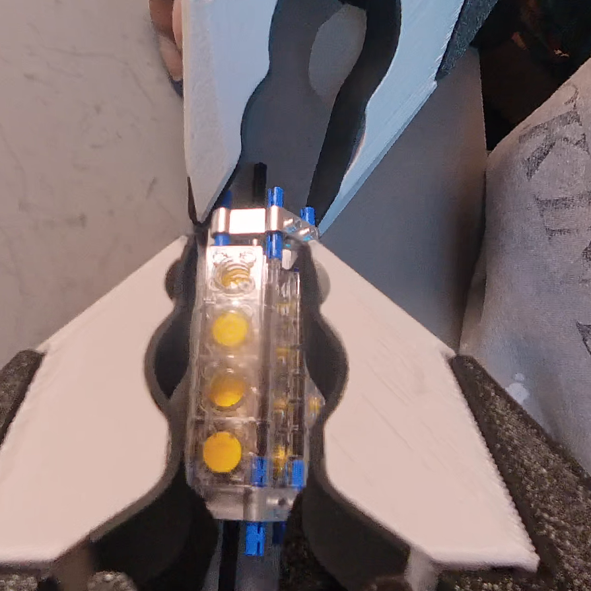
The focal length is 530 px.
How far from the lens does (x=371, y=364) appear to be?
0.311 feet

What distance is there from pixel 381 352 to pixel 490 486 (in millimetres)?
30

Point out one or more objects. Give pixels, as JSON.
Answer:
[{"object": "clear block assembly", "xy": [226, 389]}]

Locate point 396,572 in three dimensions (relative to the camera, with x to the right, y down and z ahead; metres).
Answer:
(0.012, 0.035, 0.067)

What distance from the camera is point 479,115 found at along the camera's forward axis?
327 millimetres

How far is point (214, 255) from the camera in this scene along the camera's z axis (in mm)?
152

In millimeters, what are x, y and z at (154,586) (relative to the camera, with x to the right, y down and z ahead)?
(-38, 79, 139)

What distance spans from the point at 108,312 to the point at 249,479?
0.060m

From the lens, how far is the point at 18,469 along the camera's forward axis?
0.231 ft

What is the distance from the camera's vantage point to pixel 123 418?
80 mm

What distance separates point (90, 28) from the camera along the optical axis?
166 millimetres

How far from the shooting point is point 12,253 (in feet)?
0.443

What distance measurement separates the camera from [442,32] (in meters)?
0.160
